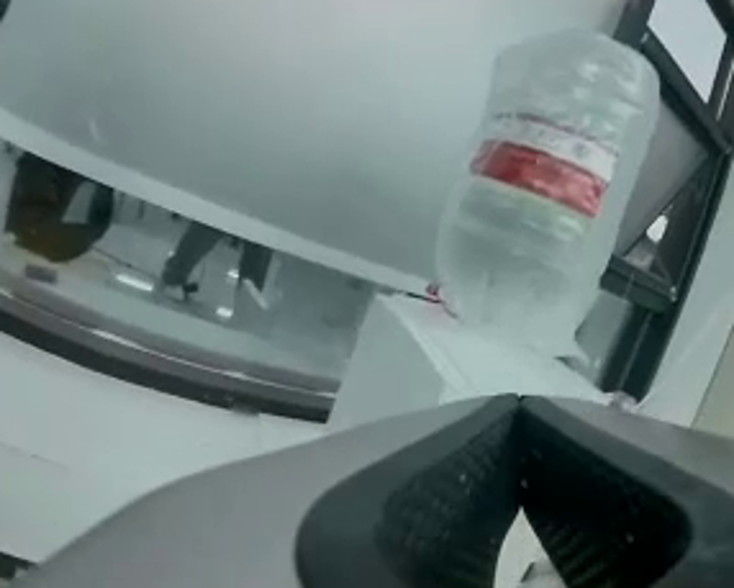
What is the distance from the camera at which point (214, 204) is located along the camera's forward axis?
899 millimetres

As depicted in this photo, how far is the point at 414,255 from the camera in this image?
105.1 centimetres

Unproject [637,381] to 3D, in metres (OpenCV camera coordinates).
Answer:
(1.144, 0.450, 1.449)

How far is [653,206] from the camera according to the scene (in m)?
1.280

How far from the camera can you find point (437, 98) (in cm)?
90.8

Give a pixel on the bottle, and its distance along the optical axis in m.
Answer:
[545,181], 0.415 m

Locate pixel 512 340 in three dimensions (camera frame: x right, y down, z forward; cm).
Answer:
(18.5, 6.6, 49.4)

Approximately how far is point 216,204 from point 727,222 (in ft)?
6.337

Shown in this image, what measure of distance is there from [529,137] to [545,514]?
1.425 ft

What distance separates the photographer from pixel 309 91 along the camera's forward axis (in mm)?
845

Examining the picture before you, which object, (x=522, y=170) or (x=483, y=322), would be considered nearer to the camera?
(x=522, y=170)

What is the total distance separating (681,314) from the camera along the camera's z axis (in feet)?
4.368

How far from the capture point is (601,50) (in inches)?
14.19

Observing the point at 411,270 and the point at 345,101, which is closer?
the point at 345,101

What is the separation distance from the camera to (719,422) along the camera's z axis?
3.722 feet

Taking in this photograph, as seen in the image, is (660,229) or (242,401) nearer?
(242,401)

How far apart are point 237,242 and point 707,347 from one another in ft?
5.705

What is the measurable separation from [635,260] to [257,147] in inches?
56.97
